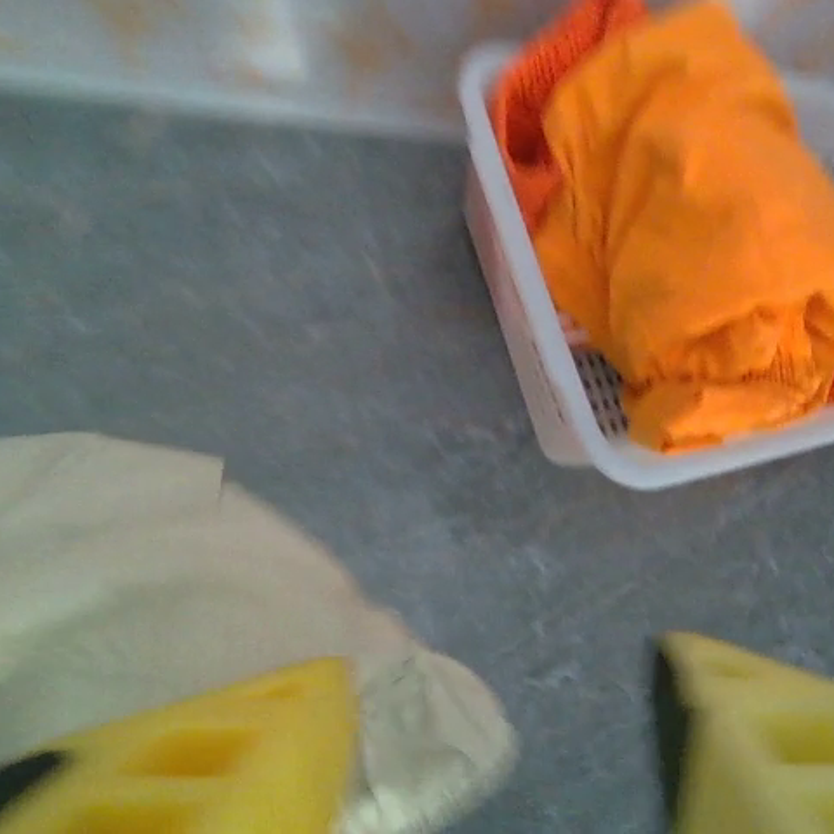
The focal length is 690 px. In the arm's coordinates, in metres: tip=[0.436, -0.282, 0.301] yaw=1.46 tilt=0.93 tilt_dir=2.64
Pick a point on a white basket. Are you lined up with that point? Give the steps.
White basket: at (570, 386)
Where the gripper would land if it went straight down: (245, 689)
Error right in the image ≈ 0.121 m
Error up in the image ≈ 0.136 m
Image right, in the arm's axes = (cos(yaw), sin(yaw)) = (cos(1.46), sin(1.46)) = (0.111, 0.994)
Image up, in the arm's axes = (-sin(yaw), cos(yaw)) = (-0.994, 0.111)
Move = error right * image right + error up * image up = 0.121 * (0.111, 0.994) + 0.136 * (-0.994, 0.111) = (-0.122, 0.135) m
New position = tip + move = (0.436, -0.282) + (-0.122, 0.135) = (0.314, -0.147) m
Length of the move = sqrt((-0.122)^2 + 0.135^2) = 0.182 m
Lined up (within 0.02 m)? 0.182 >= 0.02, so no
